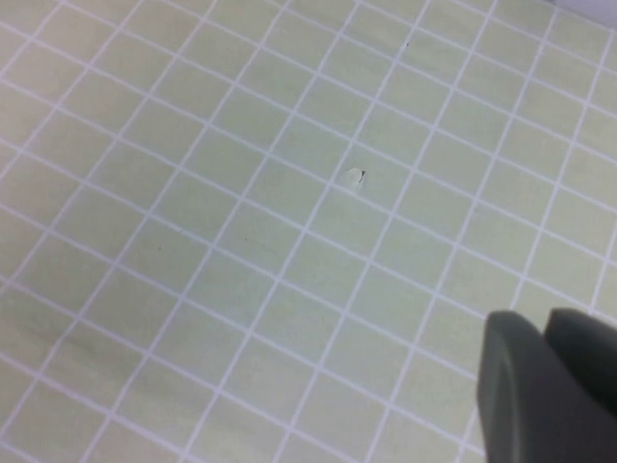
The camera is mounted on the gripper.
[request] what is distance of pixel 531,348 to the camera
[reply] 0.099 meters
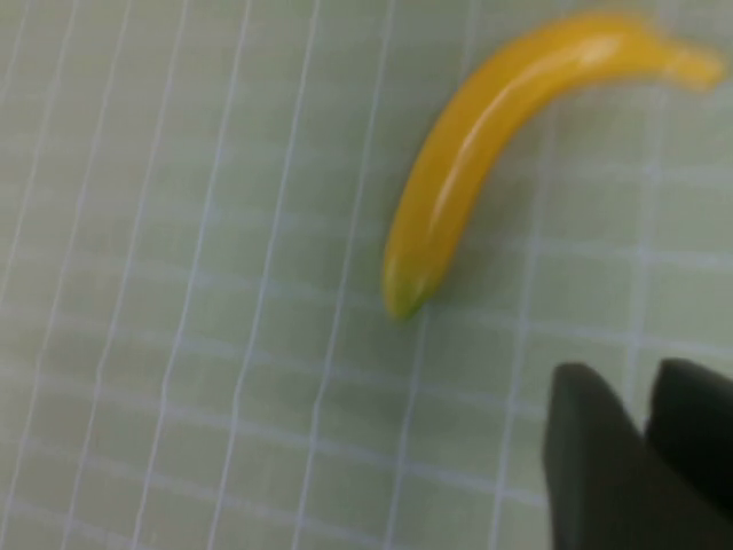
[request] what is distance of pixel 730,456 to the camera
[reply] 0.102 meters
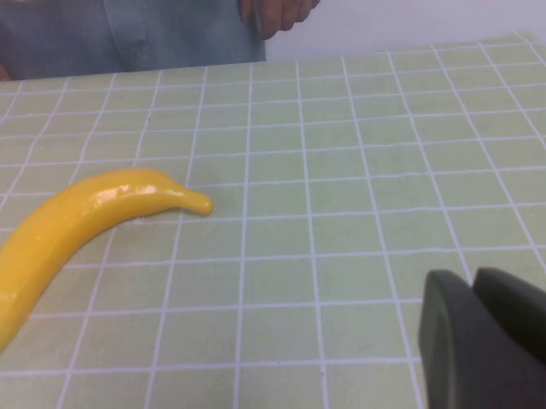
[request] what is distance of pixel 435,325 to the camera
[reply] 0.108 meters
